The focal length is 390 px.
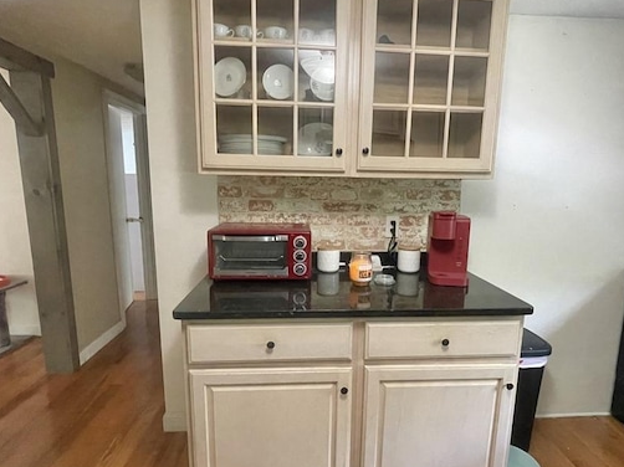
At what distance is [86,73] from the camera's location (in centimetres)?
297

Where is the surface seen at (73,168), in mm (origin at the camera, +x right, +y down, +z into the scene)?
(-1657, -453, 2815)

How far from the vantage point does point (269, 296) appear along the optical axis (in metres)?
1.49

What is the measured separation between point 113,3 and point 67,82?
1.26 meters

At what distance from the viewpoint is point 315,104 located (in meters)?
1.57

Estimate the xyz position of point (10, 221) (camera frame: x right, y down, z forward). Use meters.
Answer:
(-2.34, -0.09, 3.15)

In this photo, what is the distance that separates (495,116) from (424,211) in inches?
22.1

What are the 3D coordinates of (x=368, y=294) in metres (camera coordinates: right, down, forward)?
(0.23, 0.24, 1.51)

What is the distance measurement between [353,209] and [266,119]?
0.62 meters

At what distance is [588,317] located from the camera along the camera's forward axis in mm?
2037

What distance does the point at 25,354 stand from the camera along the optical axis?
295cm

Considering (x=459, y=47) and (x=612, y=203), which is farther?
(x=612, y=203)

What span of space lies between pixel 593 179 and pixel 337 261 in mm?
1387

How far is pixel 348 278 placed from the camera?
1.73m

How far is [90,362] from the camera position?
285 centimetres

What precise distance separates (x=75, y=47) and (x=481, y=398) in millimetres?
2835

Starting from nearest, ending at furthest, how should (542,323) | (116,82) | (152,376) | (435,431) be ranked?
(435,431)
(542,323)
(152,376)
(116,82)

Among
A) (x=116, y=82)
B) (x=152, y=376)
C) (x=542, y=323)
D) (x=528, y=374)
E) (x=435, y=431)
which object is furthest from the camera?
(x=116, y=82)

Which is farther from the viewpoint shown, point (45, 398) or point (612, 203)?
point (45, 398)

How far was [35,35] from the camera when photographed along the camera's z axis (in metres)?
2.16

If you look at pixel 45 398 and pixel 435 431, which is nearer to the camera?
pixel 435 431

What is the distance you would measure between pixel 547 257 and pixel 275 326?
60.1 inches

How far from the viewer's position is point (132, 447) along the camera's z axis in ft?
6.36
